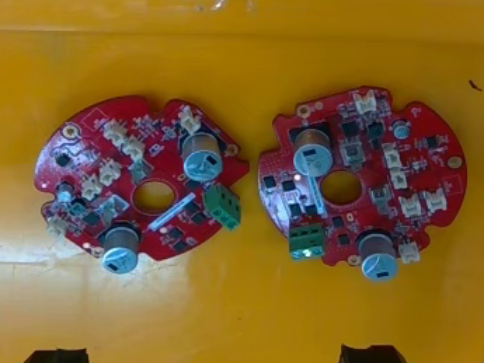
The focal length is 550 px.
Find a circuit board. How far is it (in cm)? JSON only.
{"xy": [410, 170], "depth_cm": 24.3}
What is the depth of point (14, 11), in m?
0.16
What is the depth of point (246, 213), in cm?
26.6
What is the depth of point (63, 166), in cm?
24.7
